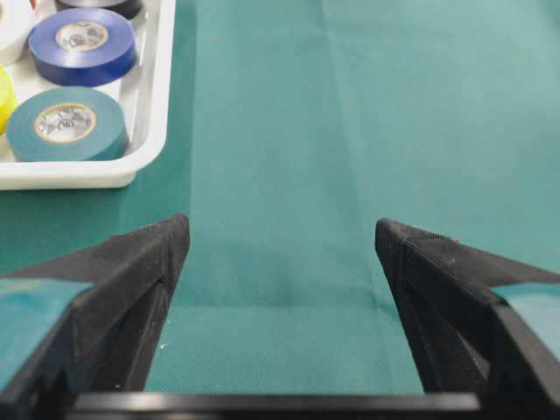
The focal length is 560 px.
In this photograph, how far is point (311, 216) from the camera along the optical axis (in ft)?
1.153

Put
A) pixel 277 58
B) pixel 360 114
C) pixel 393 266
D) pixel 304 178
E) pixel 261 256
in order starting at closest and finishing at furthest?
pixel 393 266 → pixel 261 256 → pixel 304 178 → pixel 360 114 → pixel 277 58

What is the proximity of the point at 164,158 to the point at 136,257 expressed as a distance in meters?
0.260

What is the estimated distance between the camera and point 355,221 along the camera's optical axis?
352 millimetres

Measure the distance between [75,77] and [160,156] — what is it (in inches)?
3.76

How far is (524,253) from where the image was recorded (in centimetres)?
34.6

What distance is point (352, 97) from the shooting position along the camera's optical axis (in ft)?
1.413

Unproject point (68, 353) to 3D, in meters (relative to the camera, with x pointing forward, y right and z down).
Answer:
(0.092, -0.035, 0.024)

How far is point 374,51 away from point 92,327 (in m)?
0.418

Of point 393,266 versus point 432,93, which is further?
point 432,93

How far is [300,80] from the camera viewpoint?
440 mm

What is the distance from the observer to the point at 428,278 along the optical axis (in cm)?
13.0

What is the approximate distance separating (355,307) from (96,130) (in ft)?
0.644

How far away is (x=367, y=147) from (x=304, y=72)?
0.092 metres

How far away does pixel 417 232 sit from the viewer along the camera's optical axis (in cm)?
14.7

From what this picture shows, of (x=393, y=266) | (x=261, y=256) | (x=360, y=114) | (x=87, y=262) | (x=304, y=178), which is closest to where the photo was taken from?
(x=87, y=262)

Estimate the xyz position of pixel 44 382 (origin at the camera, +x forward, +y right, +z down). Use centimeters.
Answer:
(8.8, -3.7, 2.8)

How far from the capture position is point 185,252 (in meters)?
0.165

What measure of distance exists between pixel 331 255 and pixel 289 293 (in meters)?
0.037

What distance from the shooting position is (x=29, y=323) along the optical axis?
0.300ft

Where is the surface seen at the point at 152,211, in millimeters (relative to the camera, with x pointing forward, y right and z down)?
(345, -78, 3)

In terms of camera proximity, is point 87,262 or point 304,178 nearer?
point 87,262
